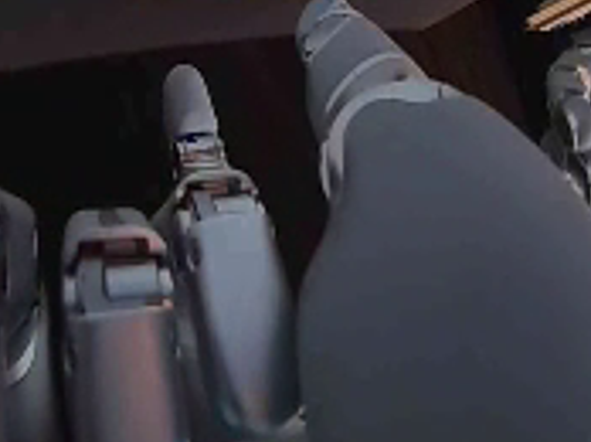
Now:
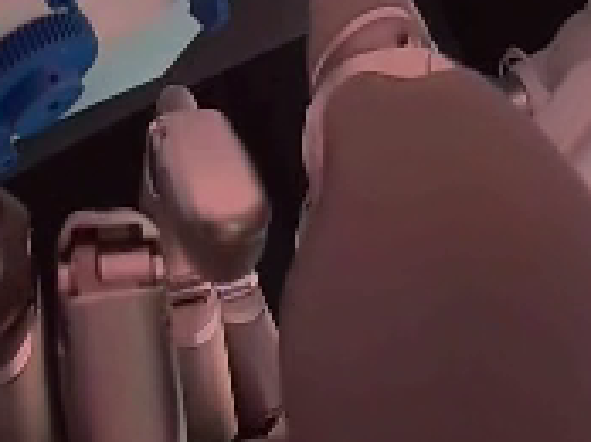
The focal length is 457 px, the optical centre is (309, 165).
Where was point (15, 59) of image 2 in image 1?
out of view
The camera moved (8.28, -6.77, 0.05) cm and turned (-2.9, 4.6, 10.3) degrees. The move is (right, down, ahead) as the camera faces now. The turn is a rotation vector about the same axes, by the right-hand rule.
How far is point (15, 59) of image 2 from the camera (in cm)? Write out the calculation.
Match in image 1: out of view, so can't triangulate
Depth by eye ≈ 14.9 cm
